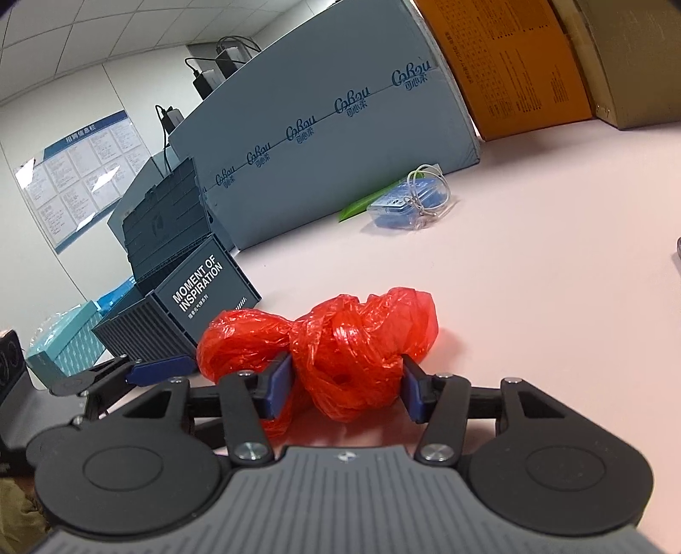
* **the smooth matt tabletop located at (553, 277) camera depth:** 161 millimeters.
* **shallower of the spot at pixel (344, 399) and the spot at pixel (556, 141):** The spot at pixel (344, 399).
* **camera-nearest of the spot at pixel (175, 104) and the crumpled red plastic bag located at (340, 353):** The crumpled red plastic bag located at (340, 353).
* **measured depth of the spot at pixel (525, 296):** 163 millimeters.
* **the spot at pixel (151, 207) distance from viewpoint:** 358 millimeters.
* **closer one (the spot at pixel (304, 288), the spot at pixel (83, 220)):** The spot at pixel (304, 288).
